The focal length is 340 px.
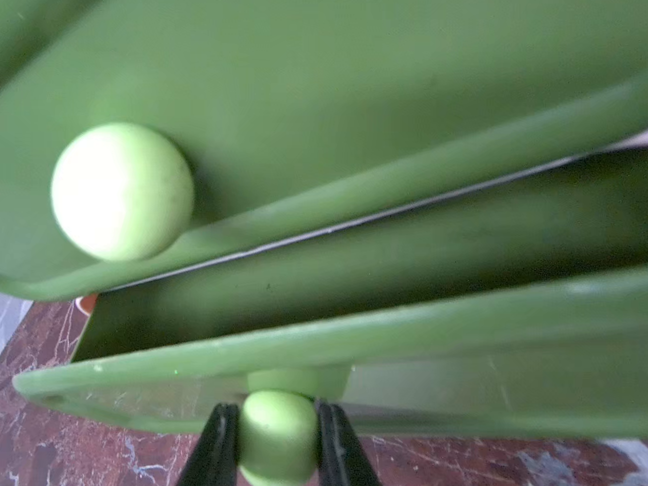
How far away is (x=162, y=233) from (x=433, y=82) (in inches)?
1.90

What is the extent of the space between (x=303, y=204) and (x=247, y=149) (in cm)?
1.7

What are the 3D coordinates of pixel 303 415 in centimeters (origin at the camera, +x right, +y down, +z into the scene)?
(-0.6, 3.9, 8.5)

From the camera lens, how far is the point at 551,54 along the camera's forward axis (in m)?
0.052

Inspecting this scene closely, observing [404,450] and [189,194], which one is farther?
[404,450]

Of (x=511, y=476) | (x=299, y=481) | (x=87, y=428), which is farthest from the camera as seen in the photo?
(x=87, y=428)

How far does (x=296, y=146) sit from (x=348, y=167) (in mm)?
11

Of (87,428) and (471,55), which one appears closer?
(471,55)

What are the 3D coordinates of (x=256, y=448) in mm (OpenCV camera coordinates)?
(-16, 45, 81)

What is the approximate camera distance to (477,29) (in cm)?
4.8

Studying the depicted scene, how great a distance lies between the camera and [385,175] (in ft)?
0.214

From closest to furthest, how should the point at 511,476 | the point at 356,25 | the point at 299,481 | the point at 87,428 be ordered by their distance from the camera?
the point at 356,25, the point at 299,481, the point at 511,476, the point at 87,428

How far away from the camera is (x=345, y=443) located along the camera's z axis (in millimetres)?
80

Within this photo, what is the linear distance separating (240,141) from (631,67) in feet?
0.195

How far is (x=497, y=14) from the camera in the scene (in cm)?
4.7

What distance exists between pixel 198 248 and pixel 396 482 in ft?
0.541

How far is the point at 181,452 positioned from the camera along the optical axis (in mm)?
235

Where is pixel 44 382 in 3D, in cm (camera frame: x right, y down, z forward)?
(-8.5, 4.0, 9.3)

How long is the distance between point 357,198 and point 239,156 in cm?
2.4

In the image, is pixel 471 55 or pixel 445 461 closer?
pixel 471 55

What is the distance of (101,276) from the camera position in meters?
0.091

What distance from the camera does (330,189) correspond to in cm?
6.8

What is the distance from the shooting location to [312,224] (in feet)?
0.238
